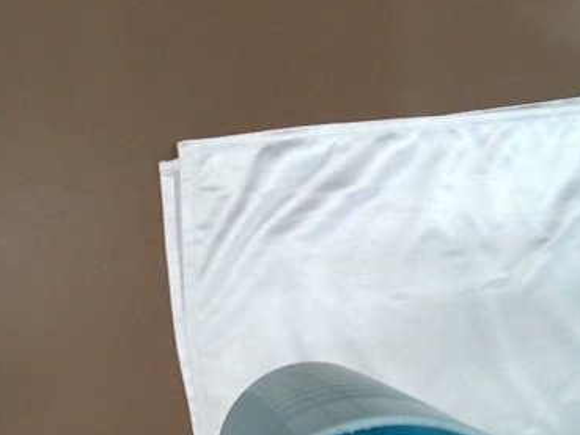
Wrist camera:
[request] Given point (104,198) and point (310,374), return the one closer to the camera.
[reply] Point (310,374).
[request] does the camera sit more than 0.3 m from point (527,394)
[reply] Yes.
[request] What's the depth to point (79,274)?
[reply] 0.512 m.
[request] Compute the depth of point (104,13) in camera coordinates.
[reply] 0.526 m.
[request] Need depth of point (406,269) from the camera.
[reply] 0.547 m.
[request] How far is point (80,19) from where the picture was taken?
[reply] 0.523 m.
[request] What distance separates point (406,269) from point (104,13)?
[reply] 0.341 m.
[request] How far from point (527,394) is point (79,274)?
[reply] 0.417 m.
